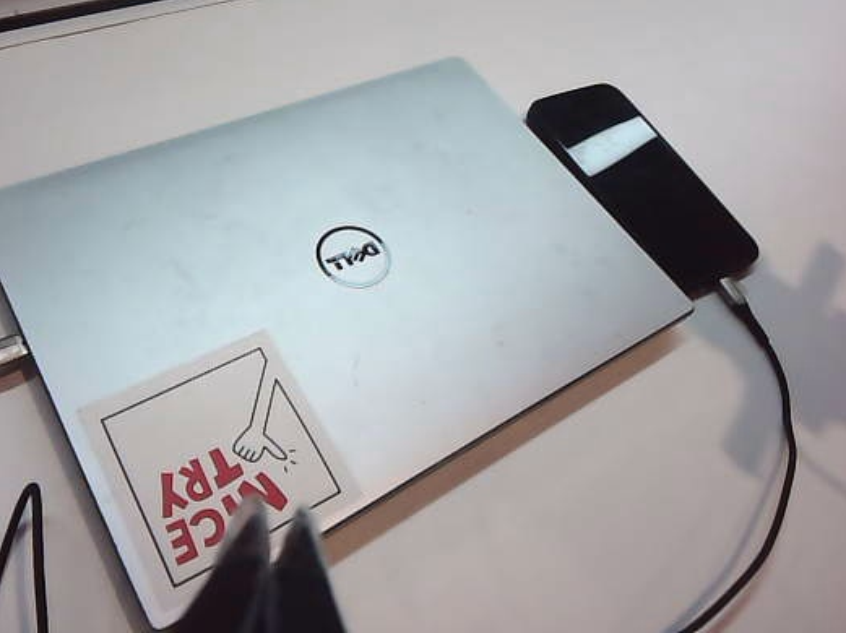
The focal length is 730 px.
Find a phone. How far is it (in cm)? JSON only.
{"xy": [591, 129], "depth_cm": 50.3}
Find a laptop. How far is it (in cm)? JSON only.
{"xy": [289, 304], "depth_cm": 36.7}
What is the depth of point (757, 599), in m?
0.340
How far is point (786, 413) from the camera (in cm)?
40.5
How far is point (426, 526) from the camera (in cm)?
33.3
